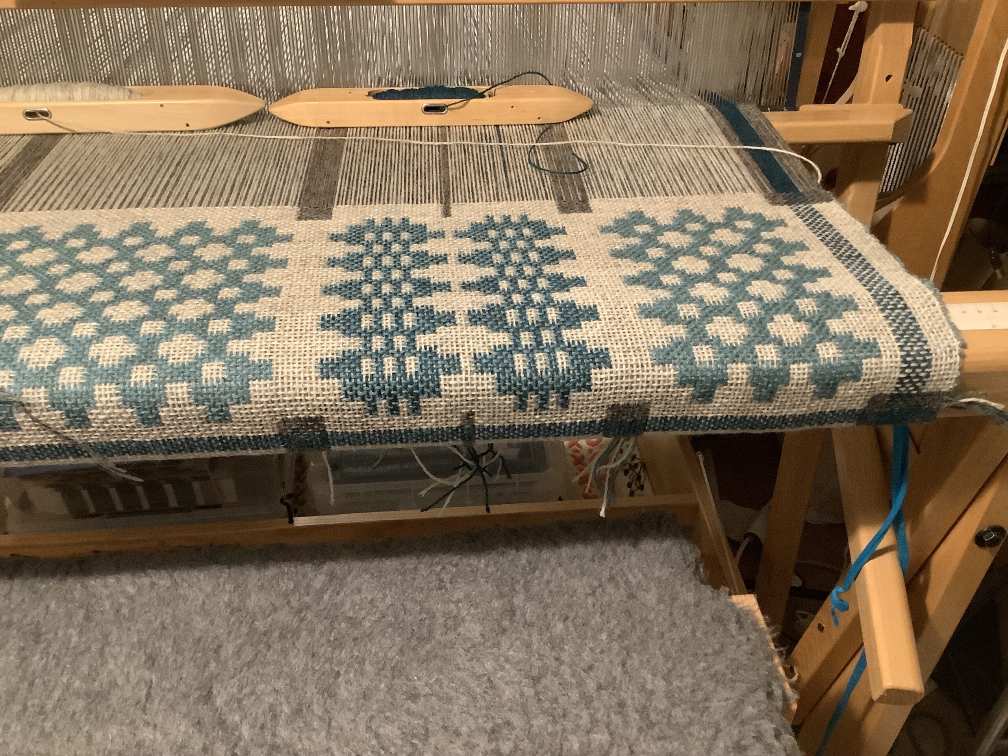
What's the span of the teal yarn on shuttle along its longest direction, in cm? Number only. 9.9
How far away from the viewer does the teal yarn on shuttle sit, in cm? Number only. 85.2
